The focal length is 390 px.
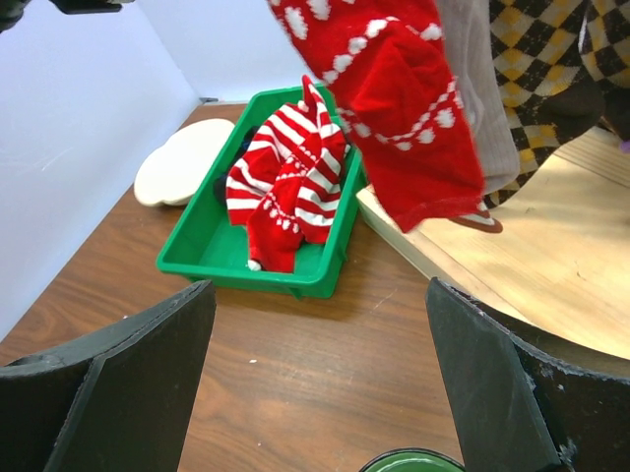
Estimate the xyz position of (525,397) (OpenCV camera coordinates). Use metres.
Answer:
(0.040, 0.031, 0.076)

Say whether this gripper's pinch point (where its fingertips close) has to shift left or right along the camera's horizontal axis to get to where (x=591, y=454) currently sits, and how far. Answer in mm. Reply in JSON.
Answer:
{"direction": "right", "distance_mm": 45}

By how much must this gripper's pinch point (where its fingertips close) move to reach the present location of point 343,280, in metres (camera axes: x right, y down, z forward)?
(0.025, 0.028, 0.314)

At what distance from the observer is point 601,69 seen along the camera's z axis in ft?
1.01

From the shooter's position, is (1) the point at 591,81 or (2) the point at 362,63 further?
(1) the point at 591,81

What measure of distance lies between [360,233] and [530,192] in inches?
8.03

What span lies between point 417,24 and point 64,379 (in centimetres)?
20.0

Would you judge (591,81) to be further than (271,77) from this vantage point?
No

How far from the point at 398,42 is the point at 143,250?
56.4 centimetres

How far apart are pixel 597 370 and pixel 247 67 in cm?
83.5

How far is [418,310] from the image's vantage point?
41.1 centimetres

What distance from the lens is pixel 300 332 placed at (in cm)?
44.2

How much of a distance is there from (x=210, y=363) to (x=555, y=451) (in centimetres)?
44.0

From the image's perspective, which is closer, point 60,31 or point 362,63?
point 362,63

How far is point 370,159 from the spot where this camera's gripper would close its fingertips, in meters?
0.13

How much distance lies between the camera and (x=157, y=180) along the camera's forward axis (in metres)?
0.68

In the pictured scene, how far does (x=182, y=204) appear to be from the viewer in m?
0.64

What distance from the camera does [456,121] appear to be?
0.22 meters

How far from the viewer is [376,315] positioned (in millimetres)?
424

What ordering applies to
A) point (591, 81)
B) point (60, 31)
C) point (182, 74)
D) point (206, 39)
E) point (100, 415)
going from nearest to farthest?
point (100, 415) → point (591, 81) → point (60, 31) → point (206, 39) → point (182, 74)

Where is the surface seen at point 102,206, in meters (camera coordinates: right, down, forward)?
(-0.429, -0.070, 0.748)

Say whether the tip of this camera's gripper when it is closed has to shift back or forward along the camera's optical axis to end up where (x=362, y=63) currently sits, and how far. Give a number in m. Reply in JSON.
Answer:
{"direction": "forward", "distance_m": 0.043}

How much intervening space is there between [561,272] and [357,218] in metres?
0.24

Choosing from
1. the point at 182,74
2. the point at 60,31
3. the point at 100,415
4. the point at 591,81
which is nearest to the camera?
the point at 100,415

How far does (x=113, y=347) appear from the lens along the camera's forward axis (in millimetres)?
82

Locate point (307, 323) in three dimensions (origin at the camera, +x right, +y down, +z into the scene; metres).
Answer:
(-0.018, 0.093, 0.447)

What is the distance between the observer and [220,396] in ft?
1.40
